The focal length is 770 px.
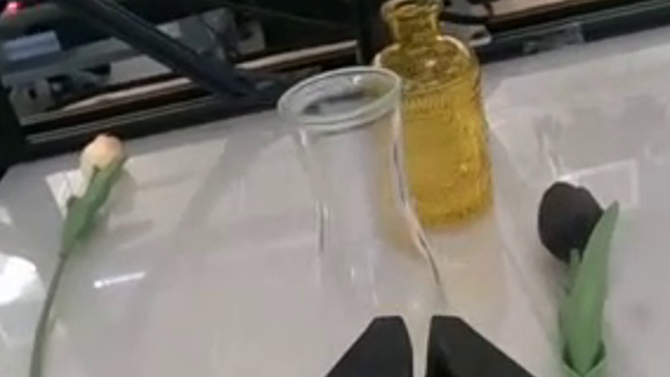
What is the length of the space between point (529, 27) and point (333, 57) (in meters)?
0.181

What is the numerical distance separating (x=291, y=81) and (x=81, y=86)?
0.273 m

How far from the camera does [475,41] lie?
0.664 meters

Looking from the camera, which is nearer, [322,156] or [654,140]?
[322,156]

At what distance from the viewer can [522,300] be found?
0.386 m

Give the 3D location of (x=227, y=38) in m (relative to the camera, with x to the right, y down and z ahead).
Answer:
(-0.125, -0.174, 0.895)

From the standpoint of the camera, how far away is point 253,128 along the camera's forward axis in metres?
0.651

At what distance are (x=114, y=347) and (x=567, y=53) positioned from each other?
44.5 cm

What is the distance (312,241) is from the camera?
1.565ft

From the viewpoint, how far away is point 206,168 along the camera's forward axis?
60.2 centimetres

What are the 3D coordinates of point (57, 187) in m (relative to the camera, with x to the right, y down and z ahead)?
(-0.229, -0.001, 0.630)

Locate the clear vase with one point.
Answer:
[343,170]

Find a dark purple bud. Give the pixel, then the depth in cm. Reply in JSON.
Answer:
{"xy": [567, 220], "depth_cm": 38.5}

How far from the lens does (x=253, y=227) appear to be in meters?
0.507

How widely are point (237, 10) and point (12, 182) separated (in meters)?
0.389

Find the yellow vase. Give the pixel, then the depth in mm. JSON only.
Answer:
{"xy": [437, 111], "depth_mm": 429}

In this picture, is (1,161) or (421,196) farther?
(1,161)

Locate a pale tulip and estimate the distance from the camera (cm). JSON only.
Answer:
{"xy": [100, 161], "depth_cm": 58.9}

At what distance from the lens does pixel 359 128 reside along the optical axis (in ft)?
0.891

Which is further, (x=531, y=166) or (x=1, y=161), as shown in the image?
(x=1, y=161)

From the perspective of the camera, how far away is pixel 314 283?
43.6 cm
